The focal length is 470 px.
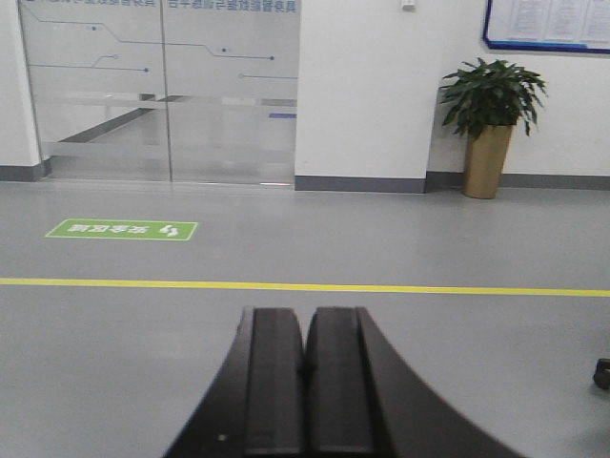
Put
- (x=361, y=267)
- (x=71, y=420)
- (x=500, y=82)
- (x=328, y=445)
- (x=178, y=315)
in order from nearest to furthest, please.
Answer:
(x=328, y=445)
(x=71, y=420)
(x=178, y=315)
(x=361, y=267)
(x=500, y=82)

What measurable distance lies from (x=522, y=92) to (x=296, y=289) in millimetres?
2064

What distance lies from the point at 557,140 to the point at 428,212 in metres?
1.30

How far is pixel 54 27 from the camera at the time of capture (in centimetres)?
305.7

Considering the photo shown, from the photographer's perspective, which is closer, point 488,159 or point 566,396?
point 566,396

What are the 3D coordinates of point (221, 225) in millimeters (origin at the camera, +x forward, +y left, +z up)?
(2682, 481, -67)

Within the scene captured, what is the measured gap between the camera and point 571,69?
11.076ft

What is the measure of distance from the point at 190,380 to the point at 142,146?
2243 mm

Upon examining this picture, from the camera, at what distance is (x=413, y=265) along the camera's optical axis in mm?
2289

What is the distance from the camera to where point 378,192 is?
342.4 centimetres

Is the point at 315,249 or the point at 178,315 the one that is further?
the point at 315,249

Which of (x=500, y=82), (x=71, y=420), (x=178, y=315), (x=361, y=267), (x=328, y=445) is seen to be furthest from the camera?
(x=500, y=82)

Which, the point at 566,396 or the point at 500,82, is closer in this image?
the point at 566,396

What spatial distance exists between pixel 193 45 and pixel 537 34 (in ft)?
7.76

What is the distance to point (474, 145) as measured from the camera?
130.11 inches

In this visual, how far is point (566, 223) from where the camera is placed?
2920mm

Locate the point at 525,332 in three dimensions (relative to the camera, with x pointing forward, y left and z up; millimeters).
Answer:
(1784, -823, -445)

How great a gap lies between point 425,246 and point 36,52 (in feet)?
9.07

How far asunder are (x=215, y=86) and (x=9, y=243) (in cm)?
157.6

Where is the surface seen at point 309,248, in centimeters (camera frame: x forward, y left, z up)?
(242.2, -1.7, -17.8)

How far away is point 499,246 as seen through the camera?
2.54 m

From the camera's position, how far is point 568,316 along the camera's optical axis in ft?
6.24

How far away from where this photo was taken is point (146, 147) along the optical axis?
130.52 inches
